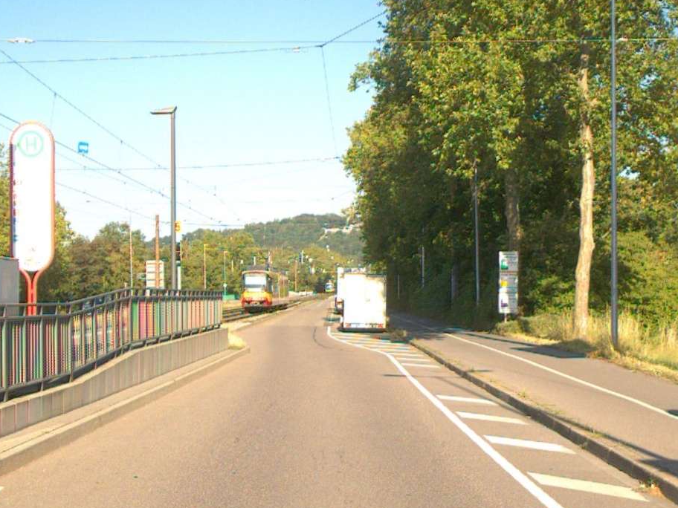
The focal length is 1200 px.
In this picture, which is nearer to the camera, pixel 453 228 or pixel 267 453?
pixel 267 453

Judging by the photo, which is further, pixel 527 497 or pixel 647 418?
pixel 647 418

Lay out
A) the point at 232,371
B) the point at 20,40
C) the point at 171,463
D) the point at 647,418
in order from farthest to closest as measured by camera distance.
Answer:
the point at 232,371
the point at 20,40
the point at 647,418
the point at 171,463

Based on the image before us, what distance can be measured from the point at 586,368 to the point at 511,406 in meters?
7.62

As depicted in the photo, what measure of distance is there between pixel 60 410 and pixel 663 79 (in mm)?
25172

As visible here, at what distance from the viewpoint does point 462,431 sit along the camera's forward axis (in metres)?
14.4

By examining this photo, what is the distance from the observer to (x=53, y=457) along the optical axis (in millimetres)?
11366

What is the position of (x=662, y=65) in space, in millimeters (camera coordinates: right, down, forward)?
(9319, -5173, 34736)

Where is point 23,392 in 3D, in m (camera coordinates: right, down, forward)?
(-3.54, 1.48, 13.44)

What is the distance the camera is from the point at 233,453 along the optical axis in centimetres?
1202

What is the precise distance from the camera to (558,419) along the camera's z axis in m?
15.1

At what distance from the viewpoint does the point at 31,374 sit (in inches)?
523

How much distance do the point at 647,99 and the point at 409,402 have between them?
65.8ft

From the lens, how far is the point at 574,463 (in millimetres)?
11609

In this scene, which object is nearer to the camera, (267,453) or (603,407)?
(267,453)

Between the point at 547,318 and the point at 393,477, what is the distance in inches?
1363

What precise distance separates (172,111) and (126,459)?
15.1 m

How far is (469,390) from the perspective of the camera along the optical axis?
21075 mm

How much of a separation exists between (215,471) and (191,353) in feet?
47.4

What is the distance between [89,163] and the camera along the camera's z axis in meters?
36.3

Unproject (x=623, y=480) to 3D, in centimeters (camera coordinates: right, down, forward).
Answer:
(250, 190, 1048)

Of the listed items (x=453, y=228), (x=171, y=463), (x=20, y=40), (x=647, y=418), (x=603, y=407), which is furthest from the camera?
(x=453, y=228)

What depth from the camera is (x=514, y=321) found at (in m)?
44.4
